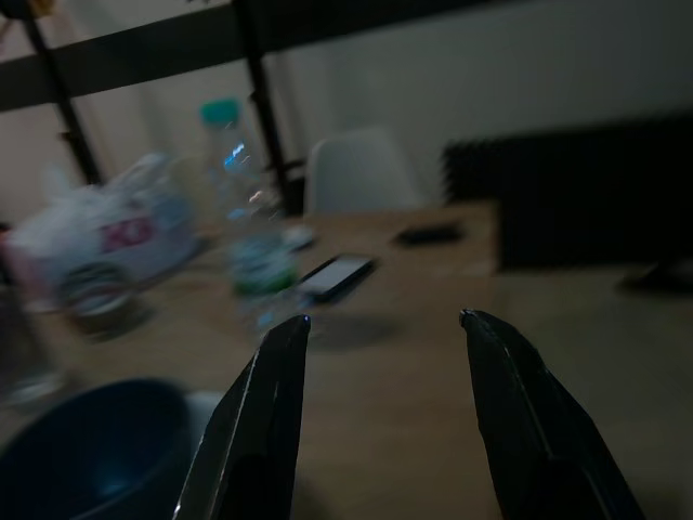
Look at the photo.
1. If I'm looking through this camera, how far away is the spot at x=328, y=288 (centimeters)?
45.8 cm
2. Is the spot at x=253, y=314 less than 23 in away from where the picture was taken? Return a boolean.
True
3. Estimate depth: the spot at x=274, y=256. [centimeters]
36.4 cm
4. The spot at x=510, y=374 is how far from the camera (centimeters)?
8.2 cm
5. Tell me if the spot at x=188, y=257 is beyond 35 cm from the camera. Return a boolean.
True
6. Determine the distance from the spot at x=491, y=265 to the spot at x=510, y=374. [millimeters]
407 mm
